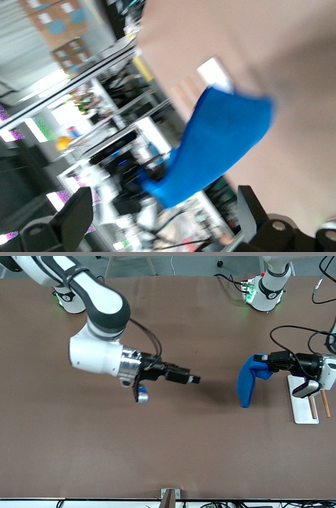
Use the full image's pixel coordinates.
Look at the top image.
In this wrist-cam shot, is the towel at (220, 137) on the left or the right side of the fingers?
right
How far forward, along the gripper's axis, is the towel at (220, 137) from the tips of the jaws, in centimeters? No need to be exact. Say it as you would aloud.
nineteen centimetres
